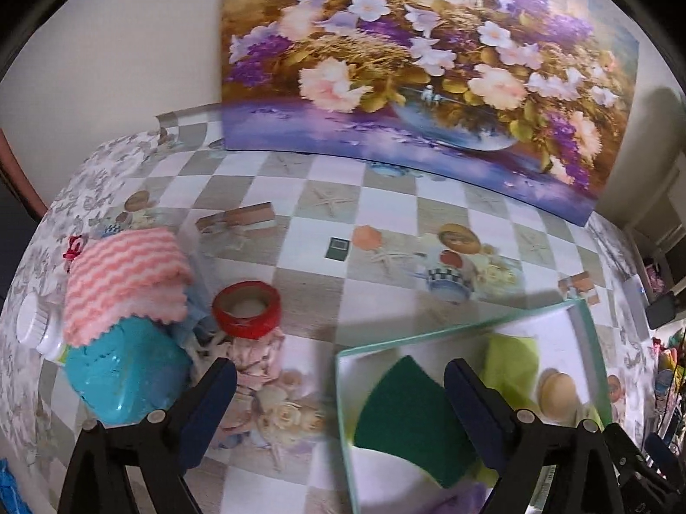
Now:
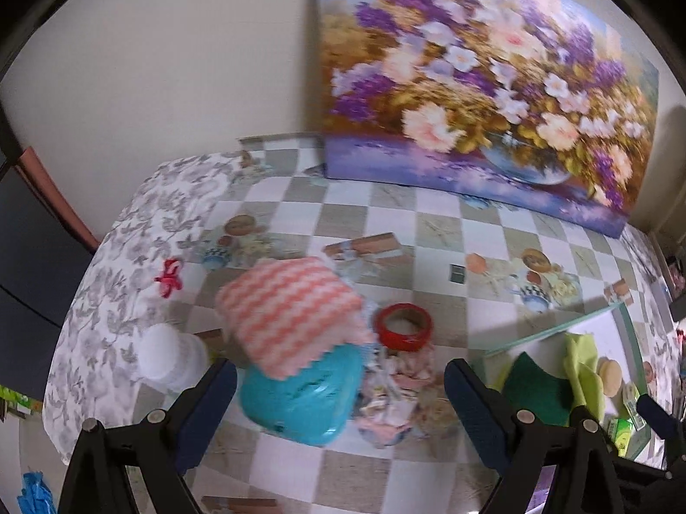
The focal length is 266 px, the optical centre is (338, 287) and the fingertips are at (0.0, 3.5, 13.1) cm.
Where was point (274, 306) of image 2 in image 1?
[93, 274]
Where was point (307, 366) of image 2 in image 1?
[98, 337]
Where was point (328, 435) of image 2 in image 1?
[117, 415]
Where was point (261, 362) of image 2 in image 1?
[64, 328]
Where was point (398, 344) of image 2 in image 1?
[230, 329]
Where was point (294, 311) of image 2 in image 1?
[104, 280]
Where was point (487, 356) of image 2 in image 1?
[351, 356]
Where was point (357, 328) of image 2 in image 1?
[165, 303]
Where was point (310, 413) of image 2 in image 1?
[99, 388]
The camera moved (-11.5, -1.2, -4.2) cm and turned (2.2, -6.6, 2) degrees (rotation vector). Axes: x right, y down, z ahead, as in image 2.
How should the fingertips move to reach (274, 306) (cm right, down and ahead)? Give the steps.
Same point in image 1: (93, 274)
Lens distortion: too large to triangulate
Estimated depth ≈ 19.3 cm
Right of the camera ≈ -4.8 cm
Down from the camera ≈ 1.4 cm
Offset = (right, down, depth) − fingertips = (-4.8, 1.4, 19.3) − (0.0, 3.5, 13.1) = (-4.8, -2.1, 6.2) cm
Would closing now pinch that exact spot? no
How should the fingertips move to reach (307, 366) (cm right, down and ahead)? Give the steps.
Same point in image 1: (98, 337)
Lens distortion: too large to triangulate
Estimated depth ≈ 17.2 cm
Right of the camera ≈ -2.1 cm
Down from the camera ≈ 5.3 cm
Offset = (right, down, depth) − fingertips = (-2.1, 5.3, 17.2) − (0.0, 3.5, 13.1) = (-2.1, 1.8, 4.1) cm
Would closing now pinch that exact spot? no
